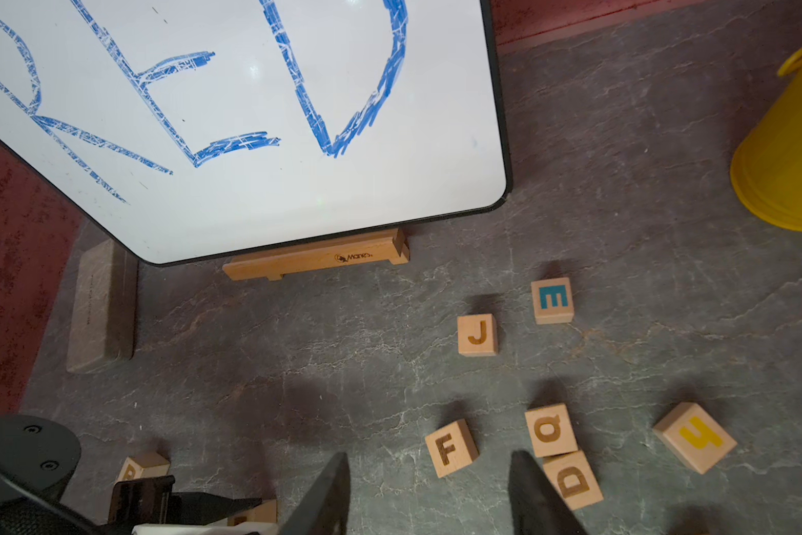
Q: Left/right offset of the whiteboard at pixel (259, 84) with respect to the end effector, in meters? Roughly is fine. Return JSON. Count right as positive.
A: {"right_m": -0.12}
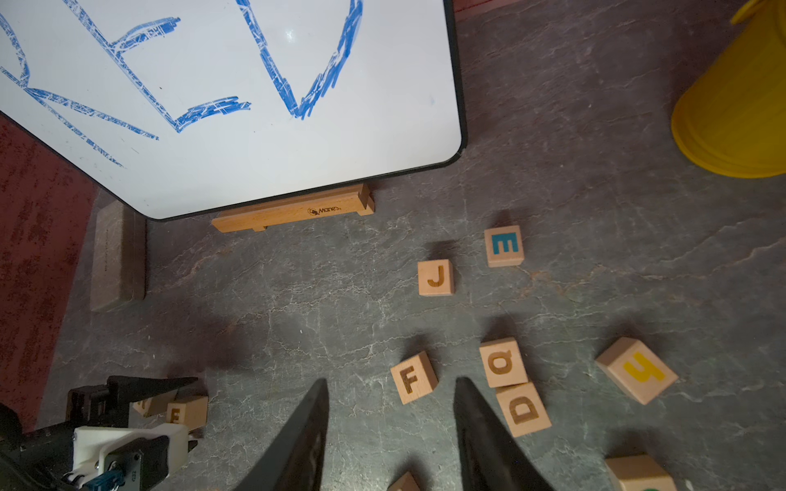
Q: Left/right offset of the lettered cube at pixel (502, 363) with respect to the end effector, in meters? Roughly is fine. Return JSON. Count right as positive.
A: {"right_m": 0.09}
